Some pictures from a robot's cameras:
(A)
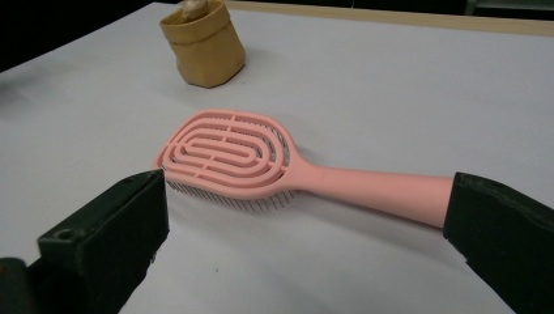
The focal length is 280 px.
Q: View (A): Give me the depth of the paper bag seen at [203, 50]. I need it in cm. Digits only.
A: 30.9
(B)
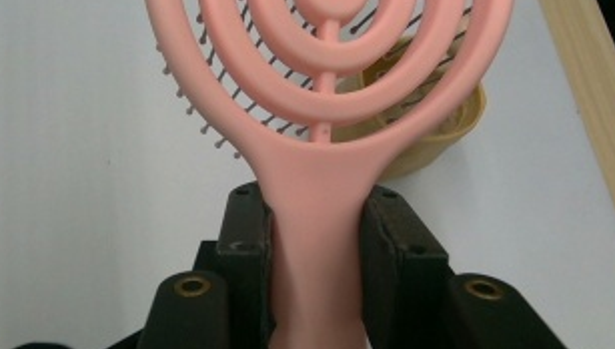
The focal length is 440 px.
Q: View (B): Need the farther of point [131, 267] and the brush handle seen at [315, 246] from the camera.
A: point [131, 267]
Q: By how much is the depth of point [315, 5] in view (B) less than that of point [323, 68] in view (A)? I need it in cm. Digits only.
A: 24.4
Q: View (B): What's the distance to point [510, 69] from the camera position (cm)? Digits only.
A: 37.4
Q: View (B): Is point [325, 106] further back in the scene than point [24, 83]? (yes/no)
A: No.
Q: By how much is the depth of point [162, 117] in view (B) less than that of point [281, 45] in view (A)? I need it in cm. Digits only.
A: 11.6
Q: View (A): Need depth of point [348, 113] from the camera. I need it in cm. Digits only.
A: 26.8
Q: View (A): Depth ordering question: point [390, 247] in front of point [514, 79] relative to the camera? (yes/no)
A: Yes.
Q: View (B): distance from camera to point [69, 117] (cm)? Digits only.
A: 26.0
